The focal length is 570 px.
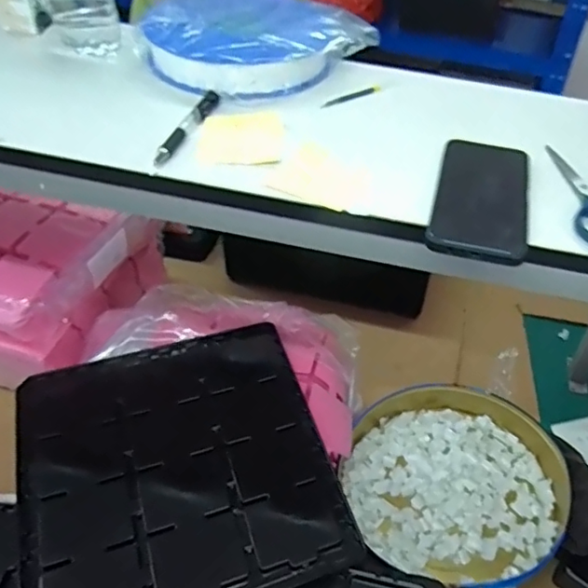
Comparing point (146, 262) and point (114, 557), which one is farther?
point (146, 262)

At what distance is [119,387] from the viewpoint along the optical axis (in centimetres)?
75.5

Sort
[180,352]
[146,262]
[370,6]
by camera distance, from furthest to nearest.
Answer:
[370,6] > [146,262] > [180,352]

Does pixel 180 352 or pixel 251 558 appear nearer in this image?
pixel 251 558

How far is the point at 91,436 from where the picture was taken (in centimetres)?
71.1

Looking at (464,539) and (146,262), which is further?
(146,262)

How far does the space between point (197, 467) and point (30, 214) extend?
44.7cm

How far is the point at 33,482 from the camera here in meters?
0.678

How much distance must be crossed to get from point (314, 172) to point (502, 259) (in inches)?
7.90

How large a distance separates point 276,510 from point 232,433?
0.115 m

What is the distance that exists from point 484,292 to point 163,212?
70.2 cm

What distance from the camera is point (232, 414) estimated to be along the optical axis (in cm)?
73.1

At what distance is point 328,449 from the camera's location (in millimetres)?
727

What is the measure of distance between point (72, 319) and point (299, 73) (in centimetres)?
48.2

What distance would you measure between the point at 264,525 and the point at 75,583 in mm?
196

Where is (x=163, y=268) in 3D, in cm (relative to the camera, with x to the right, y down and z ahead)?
(-22.7, -4.1, 106.3)

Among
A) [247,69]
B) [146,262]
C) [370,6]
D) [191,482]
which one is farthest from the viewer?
[370,6]

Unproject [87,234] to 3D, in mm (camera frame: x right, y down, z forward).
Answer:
(-281, -79, 844)

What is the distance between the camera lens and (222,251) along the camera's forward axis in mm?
1116

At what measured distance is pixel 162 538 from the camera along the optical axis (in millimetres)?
621

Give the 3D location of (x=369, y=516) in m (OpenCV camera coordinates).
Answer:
(0.100, 0.297, 0.731)

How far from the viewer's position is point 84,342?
905 millimetres

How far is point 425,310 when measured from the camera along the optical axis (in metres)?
1.035
